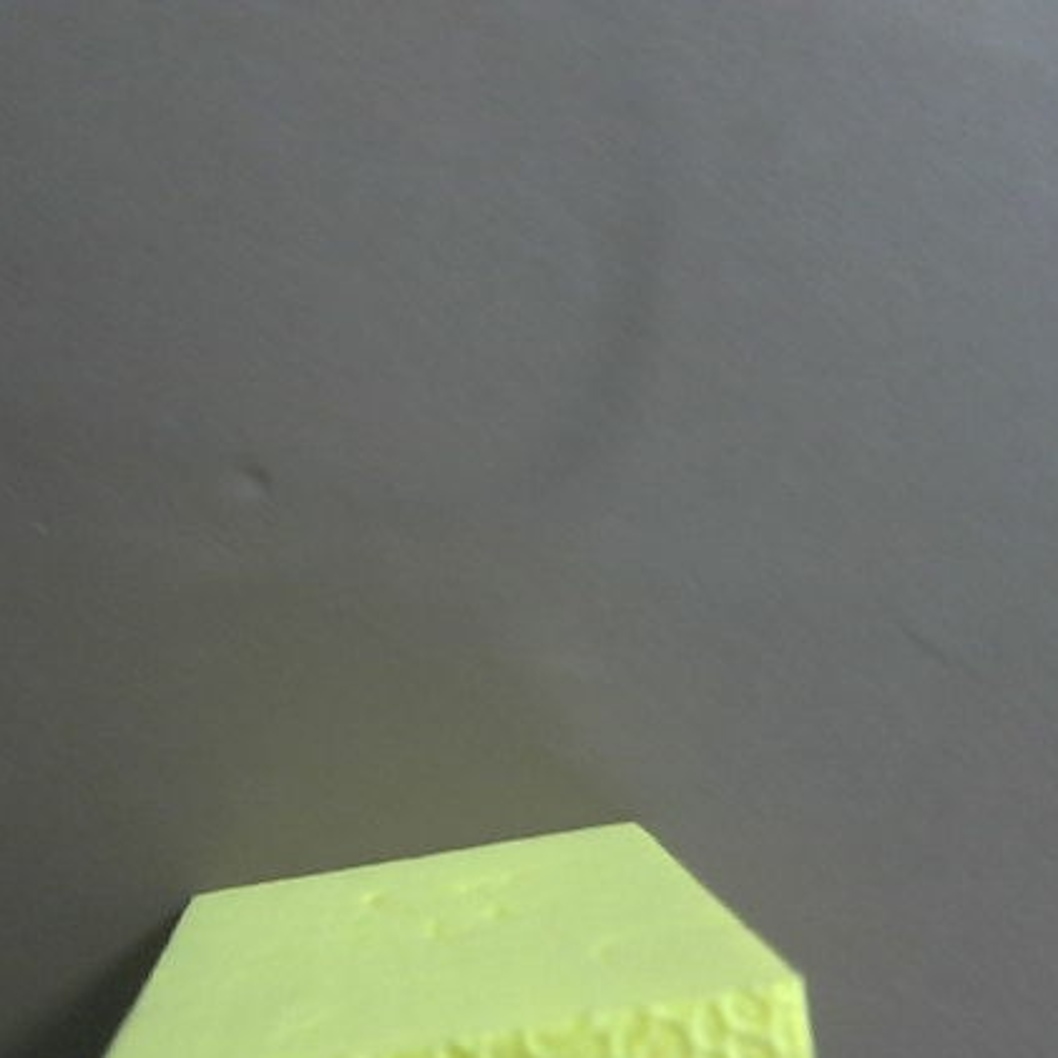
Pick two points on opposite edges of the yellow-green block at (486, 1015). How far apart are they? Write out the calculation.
Physical size ~ 6.4 cm
Edge pixels: (126, 1015), (810, 1015)
Size in the image = 810 - 126 = 684 px
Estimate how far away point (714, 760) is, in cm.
15.9
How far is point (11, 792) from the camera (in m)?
0.156
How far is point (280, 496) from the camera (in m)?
0.155
